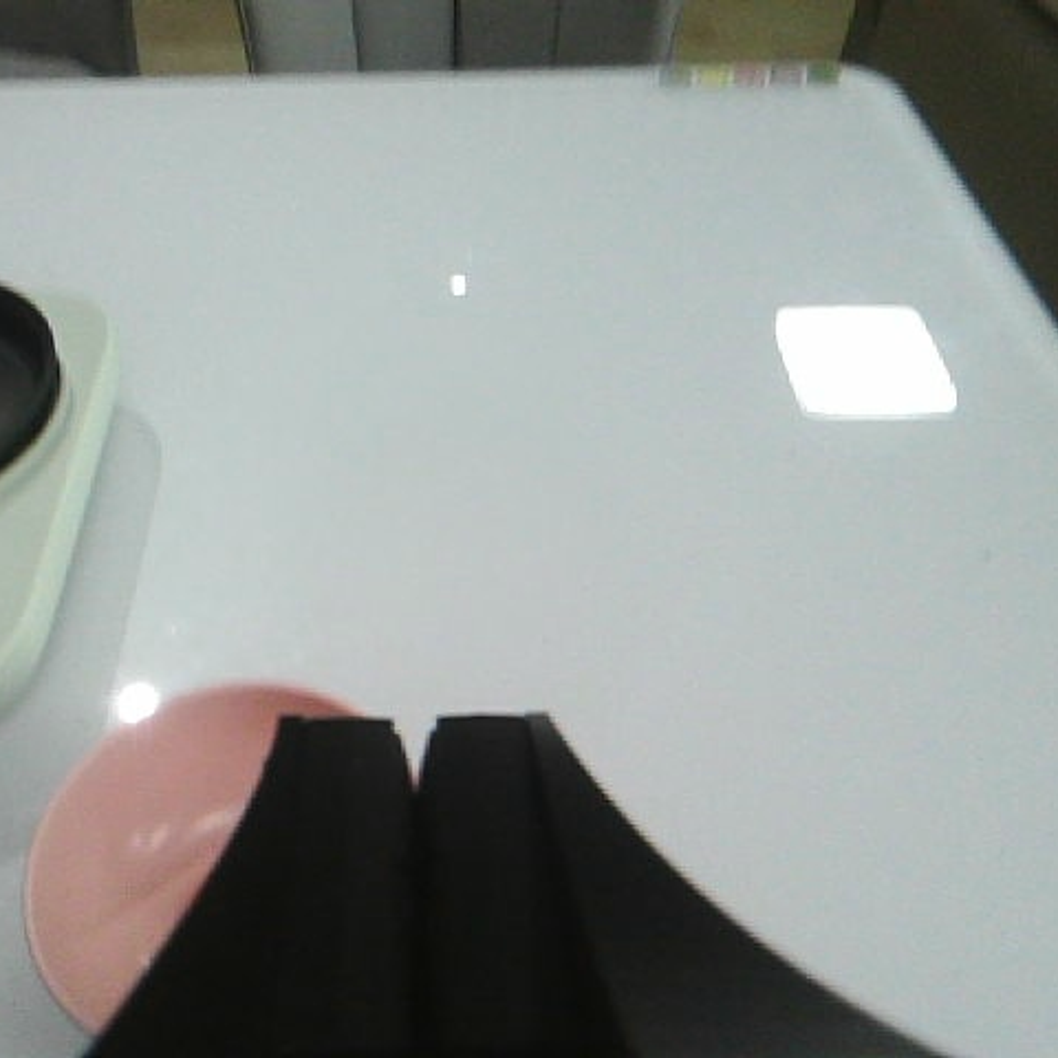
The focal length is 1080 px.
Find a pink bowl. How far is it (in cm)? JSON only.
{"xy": [139, 825], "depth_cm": 40.4}
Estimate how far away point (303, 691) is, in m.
0.405
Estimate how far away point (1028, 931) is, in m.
0.400
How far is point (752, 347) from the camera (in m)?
0.619
